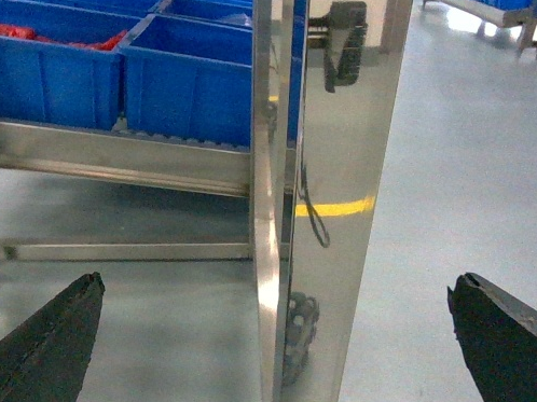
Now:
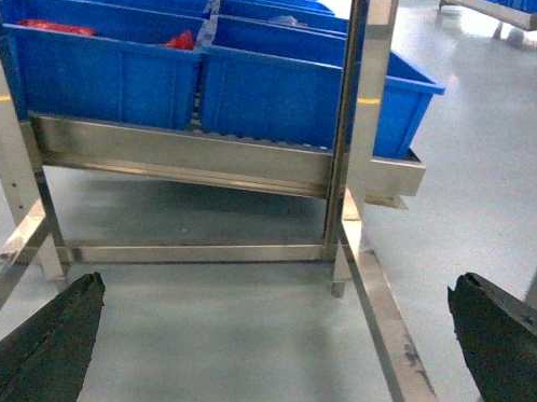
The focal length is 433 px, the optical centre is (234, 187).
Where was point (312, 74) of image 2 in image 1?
[232, 75]
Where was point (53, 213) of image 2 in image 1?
out of view
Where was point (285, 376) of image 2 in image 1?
[195, 373]
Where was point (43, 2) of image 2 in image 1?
out of view
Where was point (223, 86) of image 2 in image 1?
[144, 86]
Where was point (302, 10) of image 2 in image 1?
hidden
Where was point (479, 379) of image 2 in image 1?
on the gripper
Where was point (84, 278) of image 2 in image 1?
on the gripper
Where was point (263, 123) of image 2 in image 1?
[188, 122]
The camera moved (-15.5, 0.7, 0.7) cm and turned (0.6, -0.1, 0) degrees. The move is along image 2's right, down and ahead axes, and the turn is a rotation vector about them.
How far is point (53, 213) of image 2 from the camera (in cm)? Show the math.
In image 1: out of view, so can't triangulate
Depth by eye ~ 82.4 cm
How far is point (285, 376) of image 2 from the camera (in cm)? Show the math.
In image 1: (195, 373)
Lens distortion: small
Without the rotation = (195, 373) rotated by (-0.6, 0.1, 0) degrees = (196, 378)
Disparity in x = 196 - 285 = -89 px
Pixels from centre = 196 - 234 = -38 px
Depth = (focal length * move right - pixels from centre * move ahead) / disparity = (433 * (-15.5) - (-38) * 0.7) / (-89) = (-6711.5 - (-26.6)) / (-89) = -6684.9 / (-89) = 75.1 cm
